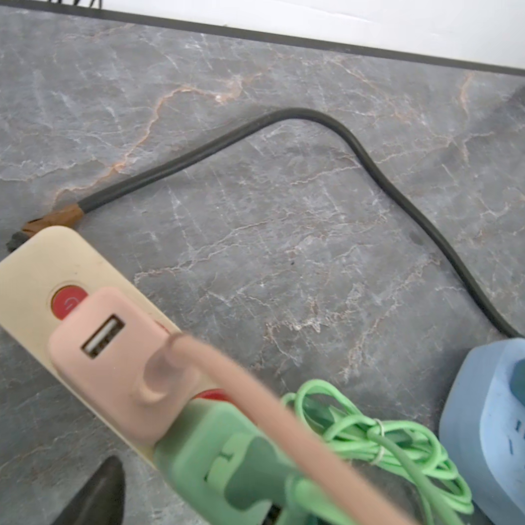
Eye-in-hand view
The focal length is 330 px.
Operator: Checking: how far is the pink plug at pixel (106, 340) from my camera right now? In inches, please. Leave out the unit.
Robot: 4
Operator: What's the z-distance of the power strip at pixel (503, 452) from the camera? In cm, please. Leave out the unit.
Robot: 18
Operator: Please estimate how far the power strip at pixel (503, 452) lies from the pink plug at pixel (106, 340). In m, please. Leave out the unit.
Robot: 0.22
